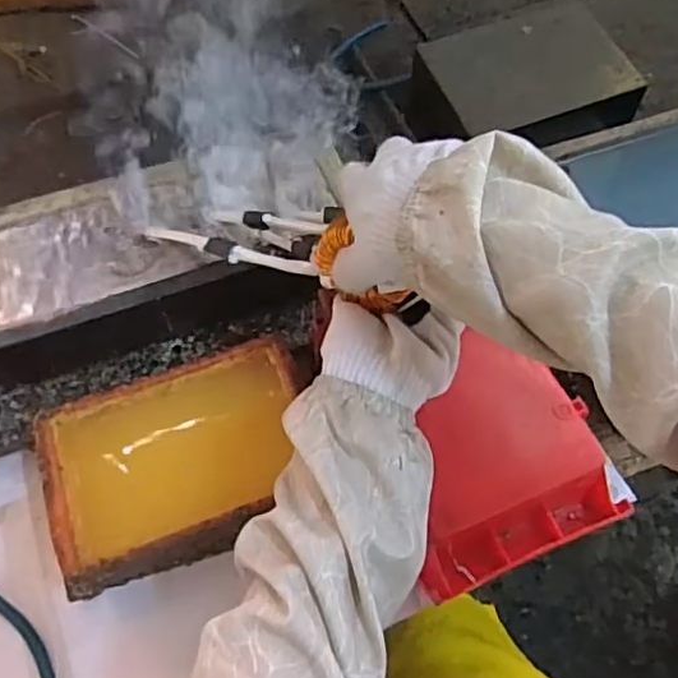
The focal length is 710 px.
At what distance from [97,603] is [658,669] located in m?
1.086

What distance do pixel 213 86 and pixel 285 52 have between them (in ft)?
0.241

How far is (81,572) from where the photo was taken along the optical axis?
50.0 centimetres

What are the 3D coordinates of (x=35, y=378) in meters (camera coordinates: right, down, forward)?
(-0.264, 0.033, 0.630)

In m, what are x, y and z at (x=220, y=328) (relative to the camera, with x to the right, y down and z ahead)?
(-0.109, -0.011, 0.659)

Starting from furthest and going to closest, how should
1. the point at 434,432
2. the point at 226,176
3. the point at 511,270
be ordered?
the point at 226,176
the point at 434,432
the point at 511,270

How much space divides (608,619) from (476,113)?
3.233 feet

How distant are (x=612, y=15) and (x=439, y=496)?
0.751 metres

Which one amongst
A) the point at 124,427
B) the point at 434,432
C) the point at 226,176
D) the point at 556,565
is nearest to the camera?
the point at 434,432

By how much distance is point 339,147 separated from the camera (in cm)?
63.4

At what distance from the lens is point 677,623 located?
1.271 metres

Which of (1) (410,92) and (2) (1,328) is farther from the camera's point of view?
(1) (410,92)

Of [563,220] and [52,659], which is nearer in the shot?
[563,220]

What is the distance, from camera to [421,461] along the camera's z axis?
434 mm

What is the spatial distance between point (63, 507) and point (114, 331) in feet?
0.586

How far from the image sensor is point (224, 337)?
653 millimetres

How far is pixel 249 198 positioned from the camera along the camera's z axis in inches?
24.39

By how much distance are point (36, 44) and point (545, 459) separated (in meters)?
0.770

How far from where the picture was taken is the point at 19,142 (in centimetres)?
76.3

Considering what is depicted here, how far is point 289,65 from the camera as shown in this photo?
2.124ft

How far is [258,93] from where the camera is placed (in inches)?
25.25

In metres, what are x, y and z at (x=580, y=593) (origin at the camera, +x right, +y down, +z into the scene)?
(0.430, 0.448, 1.298)

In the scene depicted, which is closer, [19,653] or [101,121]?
[19,653]
